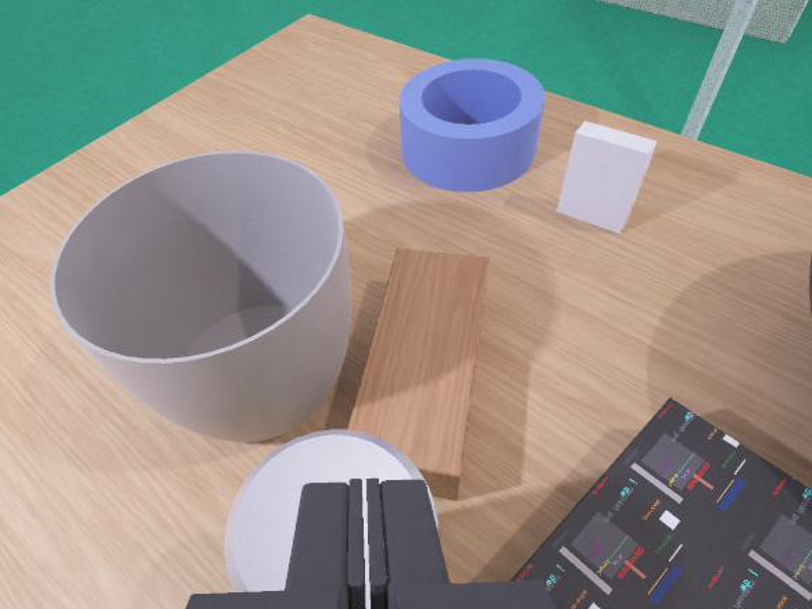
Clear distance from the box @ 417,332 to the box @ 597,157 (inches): 4
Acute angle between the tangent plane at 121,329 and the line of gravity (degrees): 8
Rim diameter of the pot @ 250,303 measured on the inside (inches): 5
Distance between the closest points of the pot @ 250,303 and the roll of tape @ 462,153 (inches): 6
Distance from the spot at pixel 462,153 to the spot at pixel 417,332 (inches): 6
